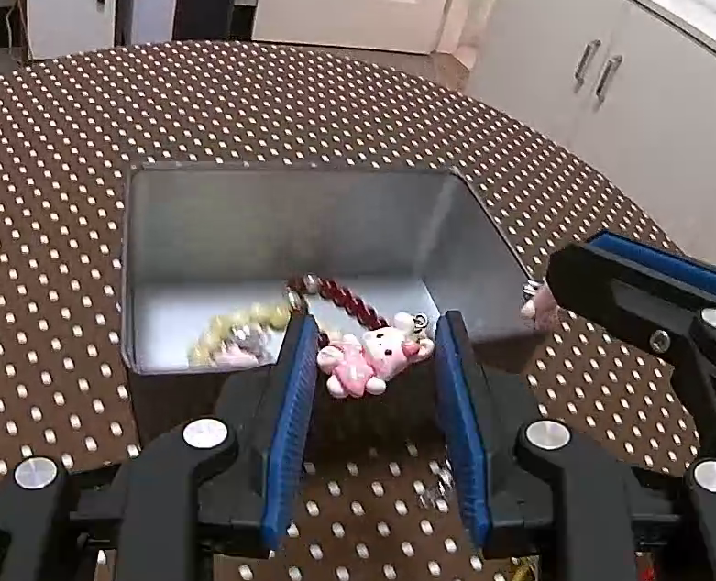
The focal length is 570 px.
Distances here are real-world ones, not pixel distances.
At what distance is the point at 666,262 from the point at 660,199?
0.964m

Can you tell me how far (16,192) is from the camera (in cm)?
26.1

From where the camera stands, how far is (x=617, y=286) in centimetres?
12.5

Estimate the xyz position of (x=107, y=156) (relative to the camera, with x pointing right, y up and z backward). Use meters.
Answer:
(-0.147, 0.073, -0.300)

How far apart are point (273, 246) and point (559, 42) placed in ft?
3.597

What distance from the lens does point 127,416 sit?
0.656 feet

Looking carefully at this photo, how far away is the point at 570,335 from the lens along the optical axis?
0.284 meters

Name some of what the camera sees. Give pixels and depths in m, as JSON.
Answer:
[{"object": "pink charm", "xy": [369, 360], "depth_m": 0.143}, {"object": "tin", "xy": [282, 221], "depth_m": 0.234}]

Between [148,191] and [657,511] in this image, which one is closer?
[657,511]

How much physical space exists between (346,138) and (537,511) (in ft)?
1.085

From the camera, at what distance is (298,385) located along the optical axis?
0.322 ft

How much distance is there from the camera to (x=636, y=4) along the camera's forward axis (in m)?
0.883

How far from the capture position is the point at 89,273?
0.240 metres

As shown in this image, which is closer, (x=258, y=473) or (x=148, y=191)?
(x=258, y=473)

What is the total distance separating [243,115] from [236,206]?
0.544ft

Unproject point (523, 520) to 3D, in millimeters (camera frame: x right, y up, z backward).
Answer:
(22, -32, -69)

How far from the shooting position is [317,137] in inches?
14.28

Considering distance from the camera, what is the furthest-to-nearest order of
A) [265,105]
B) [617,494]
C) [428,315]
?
1. [265,105]
2. [428,315]
3. [617,494]
